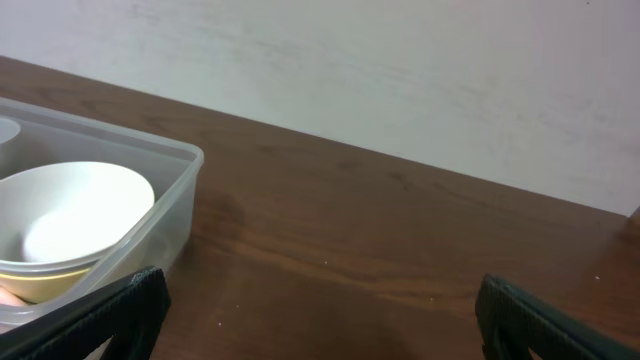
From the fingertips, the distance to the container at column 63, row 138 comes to 32 cm.
